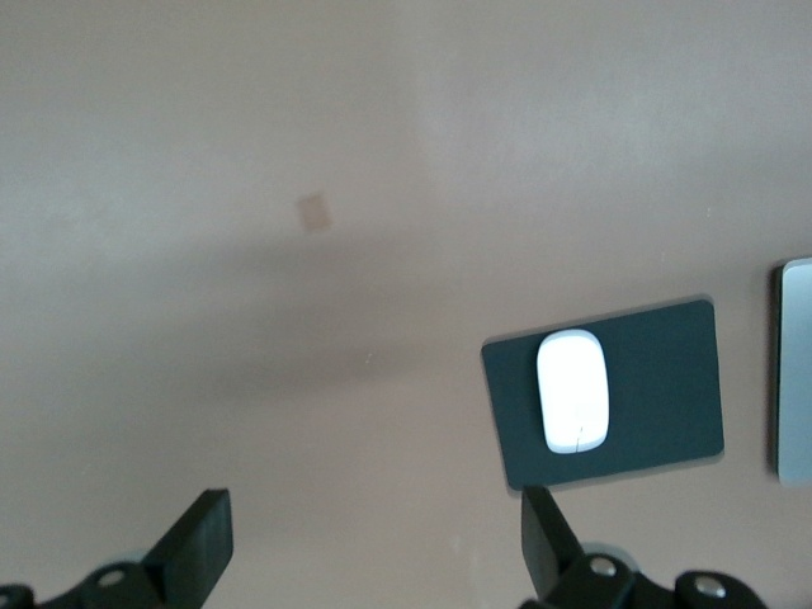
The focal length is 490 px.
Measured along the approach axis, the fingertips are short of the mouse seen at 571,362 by 27.2cm.
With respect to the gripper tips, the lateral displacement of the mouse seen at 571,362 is 15.3cm right.
